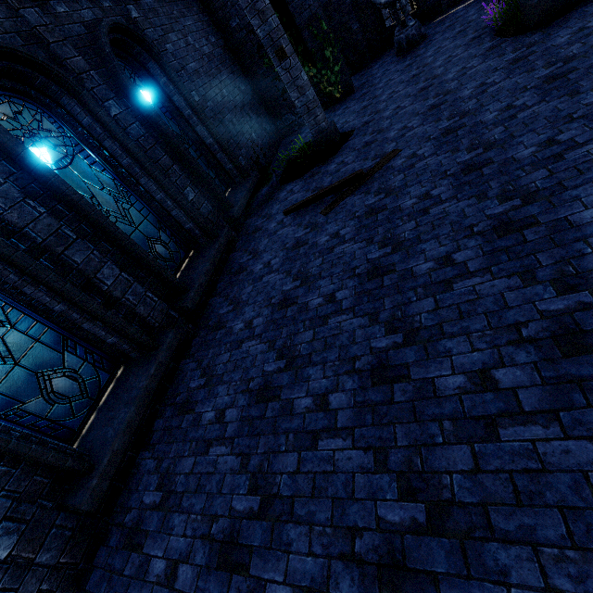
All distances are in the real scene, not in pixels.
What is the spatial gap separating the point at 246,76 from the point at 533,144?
35.8 ft

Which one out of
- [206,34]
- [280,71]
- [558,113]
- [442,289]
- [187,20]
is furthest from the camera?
[206,34]

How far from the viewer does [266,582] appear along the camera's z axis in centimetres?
233

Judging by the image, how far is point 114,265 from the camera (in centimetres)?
468

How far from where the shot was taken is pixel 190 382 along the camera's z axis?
4.70 metres

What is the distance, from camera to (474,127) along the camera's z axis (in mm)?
4906

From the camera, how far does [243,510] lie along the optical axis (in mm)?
2828

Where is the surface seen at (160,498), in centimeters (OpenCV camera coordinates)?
(-160, 238, 348)

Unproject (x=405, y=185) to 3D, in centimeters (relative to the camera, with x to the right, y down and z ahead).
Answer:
(181, -184, 493)

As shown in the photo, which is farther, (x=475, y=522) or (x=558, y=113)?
(x=558, y=113)

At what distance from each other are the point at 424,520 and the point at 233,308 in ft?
13.8

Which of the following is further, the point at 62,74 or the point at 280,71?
the point at 280,71

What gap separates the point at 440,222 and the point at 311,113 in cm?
554

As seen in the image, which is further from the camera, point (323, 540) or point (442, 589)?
point (323, 540)

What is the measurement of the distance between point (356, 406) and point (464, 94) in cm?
654

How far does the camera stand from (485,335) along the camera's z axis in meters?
2.63

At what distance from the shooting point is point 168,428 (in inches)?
168

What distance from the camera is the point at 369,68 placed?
12.2 metres

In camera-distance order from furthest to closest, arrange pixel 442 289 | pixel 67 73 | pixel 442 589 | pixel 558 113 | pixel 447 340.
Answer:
pixel 67 73 > pixel 558 113 > pixel 442 289 > pixel 447 340 > pixel 442 589

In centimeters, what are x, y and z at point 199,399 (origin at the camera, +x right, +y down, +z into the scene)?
(-140, 149, 428)

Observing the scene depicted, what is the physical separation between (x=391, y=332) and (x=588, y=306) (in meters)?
1.57

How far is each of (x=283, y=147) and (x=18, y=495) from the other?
11.7 metres

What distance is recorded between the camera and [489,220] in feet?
11.3
